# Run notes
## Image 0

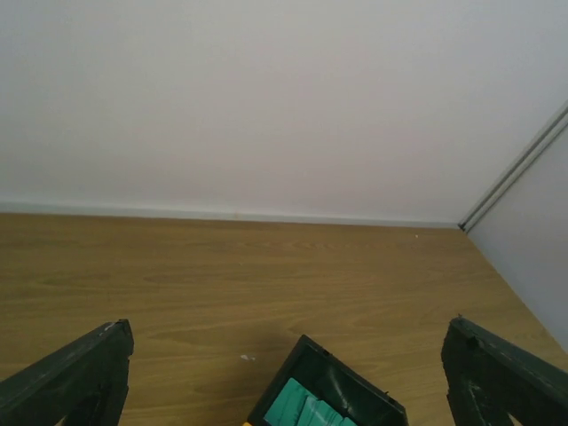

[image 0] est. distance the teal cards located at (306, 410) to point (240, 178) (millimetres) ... 366
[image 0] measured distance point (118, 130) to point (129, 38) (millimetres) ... 127
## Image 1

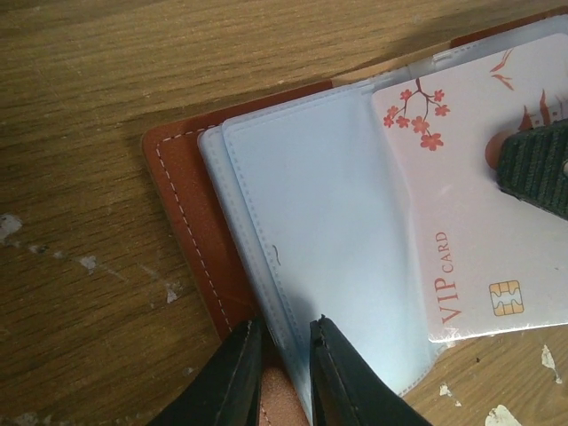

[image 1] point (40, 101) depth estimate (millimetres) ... 79
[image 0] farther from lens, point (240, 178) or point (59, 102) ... point (240, 178)
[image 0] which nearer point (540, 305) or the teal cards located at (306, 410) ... teal cards located at (306, 410)
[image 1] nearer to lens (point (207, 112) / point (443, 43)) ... point (207, 112)
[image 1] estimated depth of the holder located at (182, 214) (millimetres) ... 90
